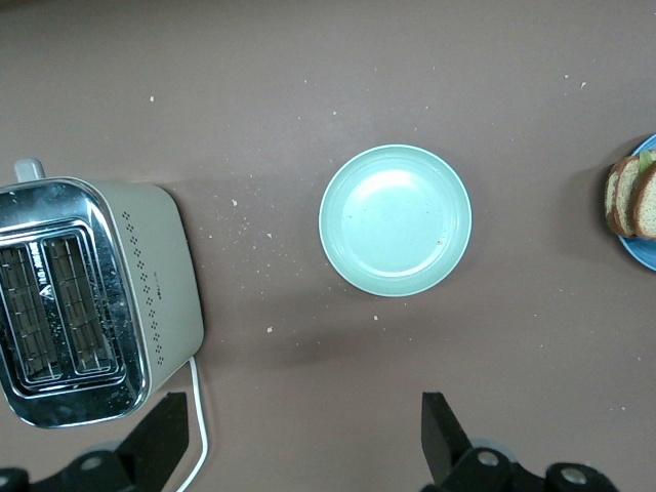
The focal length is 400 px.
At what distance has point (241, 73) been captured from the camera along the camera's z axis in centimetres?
52.9

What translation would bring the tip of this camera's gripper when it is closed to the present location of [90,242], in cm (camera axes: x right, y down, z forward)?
(-21.9, -7.0, 21.2)

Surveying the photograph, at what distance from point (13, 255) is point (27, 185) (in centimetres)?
7.2

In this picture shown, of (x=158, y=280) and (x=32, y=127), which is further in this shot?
(x=32, y=127)

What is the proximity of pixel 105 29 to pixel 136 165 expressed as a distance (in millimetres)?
183

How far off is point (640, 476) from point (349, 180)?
603mm

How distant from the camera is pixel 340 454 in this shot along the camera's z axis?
23.28 inches

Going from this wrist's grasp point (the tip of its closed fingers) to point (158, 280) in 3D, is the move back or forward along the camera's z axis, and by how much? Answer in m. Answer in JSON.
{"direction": "forward", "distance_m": 0.280}

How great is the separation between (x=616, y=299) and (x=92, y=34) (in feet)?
2.638

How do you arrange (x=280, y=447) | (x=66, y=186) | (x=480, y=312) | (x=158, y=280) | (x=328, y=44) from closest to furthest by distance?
(x=66, y=186) → (x=158, y=280) → (x=328, y=44) → (x=480, y=312) → (x=280, y=447)

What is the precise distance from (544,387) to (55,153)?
770 mm

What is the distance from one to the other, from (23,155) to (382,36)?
0.524 m

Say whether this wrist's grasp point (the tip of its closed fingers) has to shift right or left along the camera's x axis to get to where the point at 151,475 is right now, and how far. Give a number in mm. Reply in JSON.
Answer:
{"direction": "left", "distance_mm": 45}

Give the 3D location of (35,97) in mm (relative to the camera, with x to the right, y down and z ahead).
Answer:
(-408, -211, 543)

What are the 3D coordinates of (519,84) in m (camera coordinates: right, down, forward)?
(0.247, -0.218, 0.518)

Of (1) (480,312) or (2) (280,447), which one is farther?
(2) (280,447)

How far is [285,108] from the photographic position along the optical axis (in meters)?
0.533

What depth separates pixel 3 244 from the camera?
14.79 inches

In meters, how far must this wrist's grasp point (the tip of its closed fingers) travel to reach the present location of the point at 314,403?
0.449

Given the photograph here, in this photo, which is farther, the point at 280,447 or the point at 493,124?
the point at 280,447

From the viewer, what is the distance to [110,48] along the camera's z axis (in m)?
0.531

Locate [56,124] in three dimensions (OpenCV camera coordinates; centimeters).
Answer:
(-38.1, -17.5, 54.7)

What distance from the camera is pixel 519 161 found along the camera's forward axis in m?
0.531

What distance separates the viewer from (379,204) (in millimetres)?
538

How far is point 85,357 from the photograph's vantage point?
0.400 metres

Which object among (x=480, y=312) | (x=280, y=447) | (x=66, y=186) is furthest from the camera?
(x=280, y=447)

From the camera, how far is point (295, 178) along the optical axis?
0.544 metres
